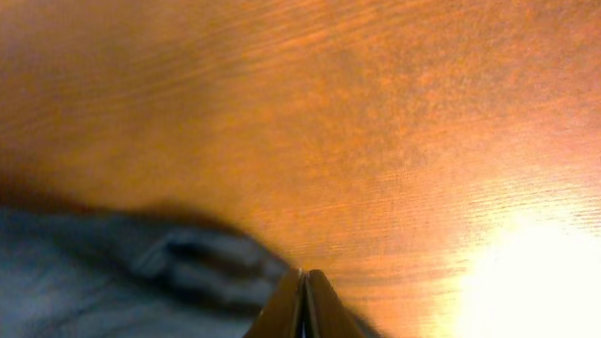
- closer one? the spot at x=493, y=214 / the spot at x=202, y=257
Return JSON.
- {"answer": "spot at x=493, y=214"}
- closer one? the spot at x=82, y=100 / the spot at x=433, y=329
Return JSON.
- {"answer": "spot at x=433, y=329"}
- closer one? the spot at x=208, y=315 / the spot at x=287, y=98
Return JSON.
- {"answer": "spot at x=287, y=98"}
